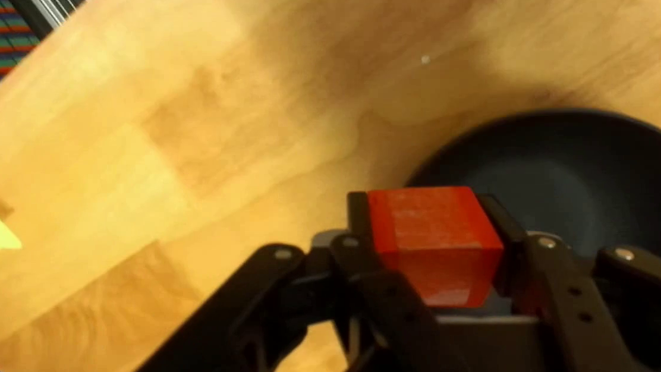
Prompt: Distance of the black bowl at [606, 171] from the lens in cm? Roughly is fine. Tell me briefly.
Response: It's roughly 23cm from the lens.

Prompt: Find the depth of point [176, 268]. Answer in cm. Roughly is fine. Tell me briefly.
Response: Estimated at 32cm.

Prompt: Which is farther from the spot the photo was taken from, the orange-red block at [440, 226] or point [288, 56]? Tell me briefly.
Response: The farther one is point [288, 56].

